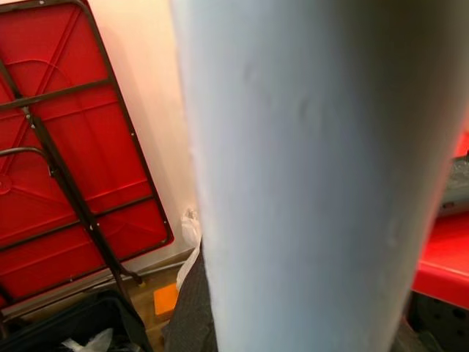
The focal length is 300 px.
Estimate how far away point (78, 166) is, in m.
0.861
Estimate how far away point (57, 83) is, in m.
0.779
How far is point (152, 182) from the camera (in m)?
0.939
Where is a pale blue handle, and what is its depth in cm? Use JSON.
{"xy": [293, 177], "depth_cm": 4.5}
